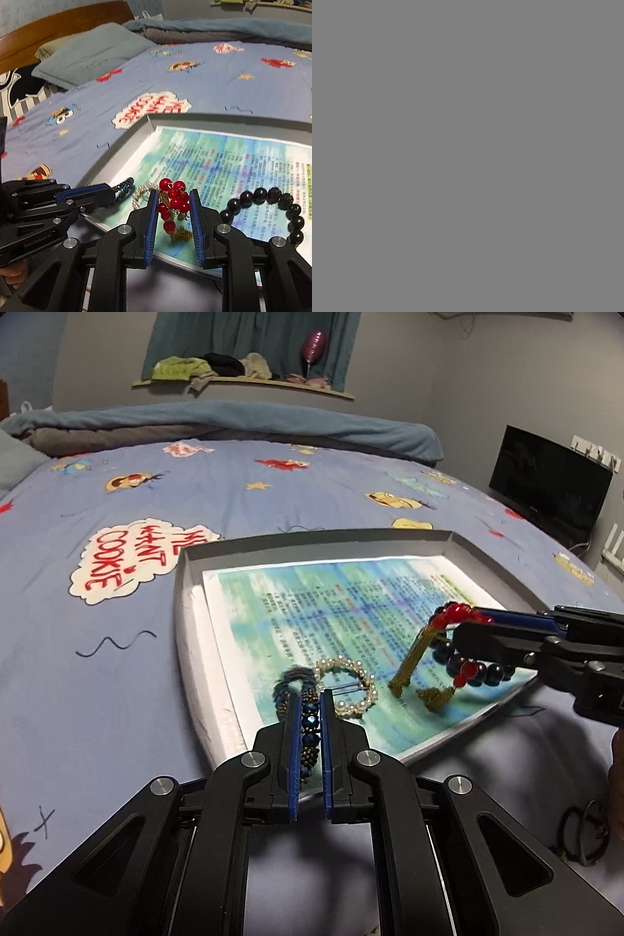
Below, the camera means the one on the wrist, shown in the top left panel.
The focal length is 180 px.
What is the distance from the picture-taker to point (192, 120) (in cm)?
25.5

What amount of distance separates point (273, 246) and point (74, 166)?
0.993 ft

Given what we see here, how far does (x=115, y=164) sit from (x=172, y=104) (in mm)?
186

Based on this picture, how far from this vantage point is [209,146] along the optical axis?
0.233 m

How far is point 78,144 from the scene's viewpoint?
338mm

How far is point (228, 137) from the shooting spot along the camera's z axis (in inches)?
9.17

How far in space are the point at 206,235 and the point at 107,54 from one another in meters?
0.960

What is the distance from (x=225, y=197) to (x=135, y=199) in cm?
10.1

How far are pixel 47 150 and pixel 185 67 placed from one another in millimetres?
494

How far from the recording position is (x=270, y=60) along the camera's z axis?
473 mm

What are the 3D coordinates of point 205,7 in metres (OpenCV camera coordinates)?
(0.532, -1.774, 1.516)

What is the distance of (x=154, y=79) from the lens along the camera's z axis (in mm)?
515

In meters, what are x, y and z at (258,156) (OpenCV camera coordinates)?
(0.124, 0.001, 0.194)

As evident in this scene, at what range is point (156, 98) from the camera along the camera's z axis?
0.395 metres

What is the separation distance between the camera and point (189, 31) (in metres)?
0.881

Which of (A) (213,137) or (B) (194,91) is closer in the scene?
(A) (213,137)

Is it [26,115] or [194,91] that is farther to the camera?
[26,115]

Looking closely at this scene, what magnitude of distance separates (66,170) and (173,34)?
1.053m

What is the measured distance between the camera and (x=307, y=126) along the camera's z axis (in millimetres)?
163

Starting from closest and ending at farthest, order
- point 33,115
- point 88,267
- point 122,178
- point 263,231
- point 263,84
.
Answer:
point 88,267, point 263,231, point 122,178, point 263,84, point 33,115

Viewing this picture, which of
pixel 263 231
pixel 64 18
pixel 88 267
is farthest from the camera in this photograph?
pixel 64 18

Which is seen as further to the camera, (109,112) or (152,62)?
(152,62)

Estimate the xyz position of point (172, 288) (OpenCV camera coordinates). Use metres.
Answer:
(0.011, 0.109, 0.118)
